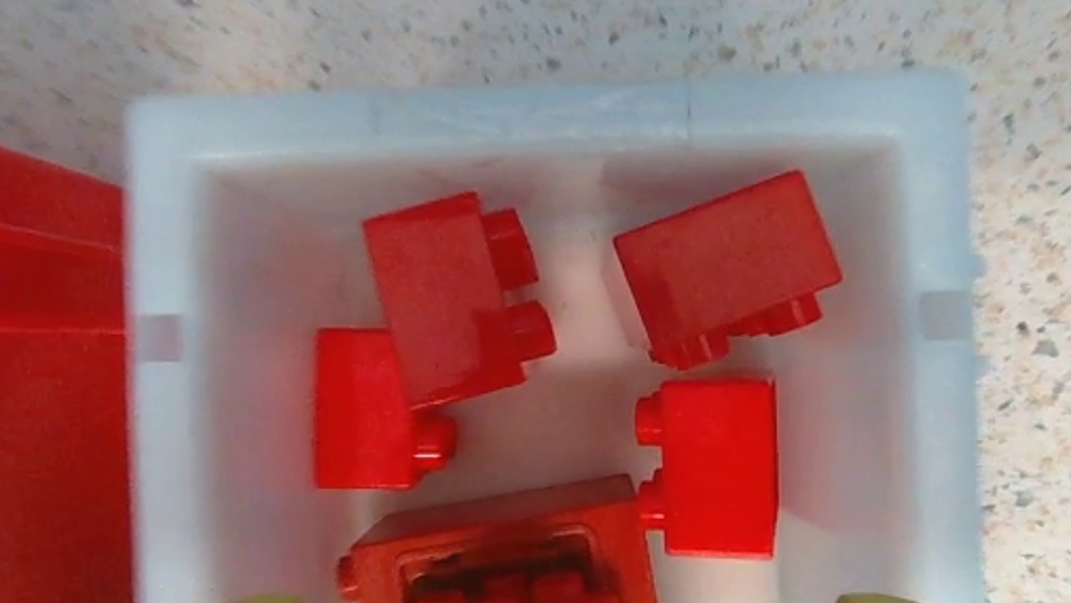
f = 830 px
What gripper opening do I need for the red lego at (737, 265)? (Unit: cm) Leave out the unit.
3
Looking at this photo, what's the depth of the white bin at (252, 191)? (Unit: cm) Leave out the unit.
13
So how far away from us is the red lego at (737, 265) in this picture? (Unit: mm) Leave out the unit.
129
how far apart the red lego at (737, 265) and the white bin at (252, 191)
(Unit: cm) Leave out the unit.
8
